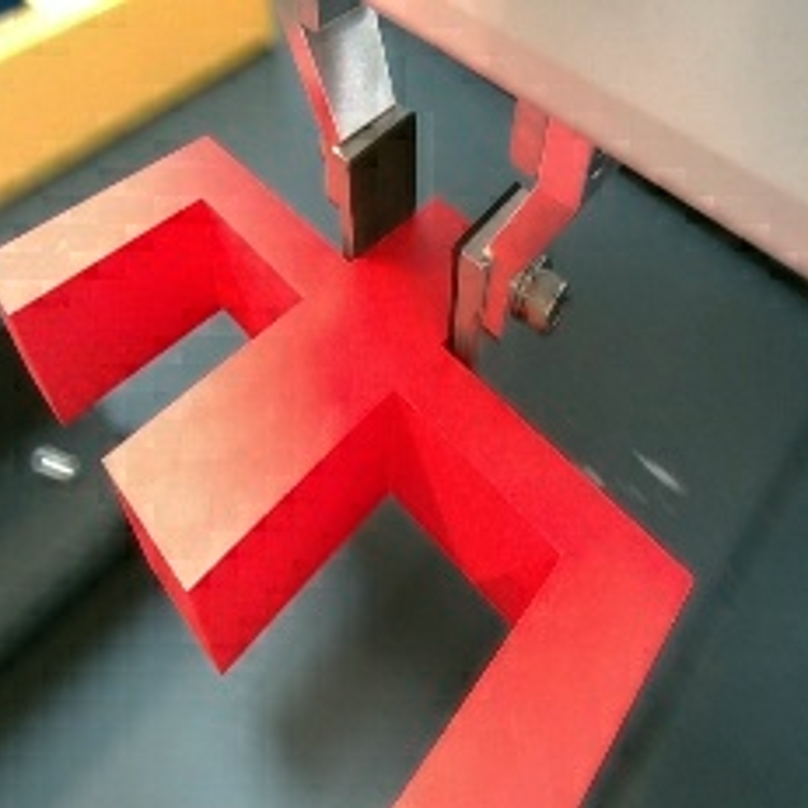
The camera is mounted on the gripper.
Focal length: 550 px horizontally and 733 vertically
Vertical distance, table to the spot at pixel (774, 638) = 2.2 cm
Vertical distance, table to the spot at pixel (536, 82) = 14.9 cm
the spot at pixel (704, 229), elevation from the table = 0.0 cm
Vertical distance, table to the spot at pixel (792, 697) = 3.0 cm
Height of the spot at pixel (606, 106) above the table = 15.1 cm
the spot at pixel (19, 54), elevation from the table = 4.9 cm
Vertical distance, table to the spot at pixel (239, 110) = 0.0 cm
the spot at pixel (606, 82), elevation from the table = 15.3 cm
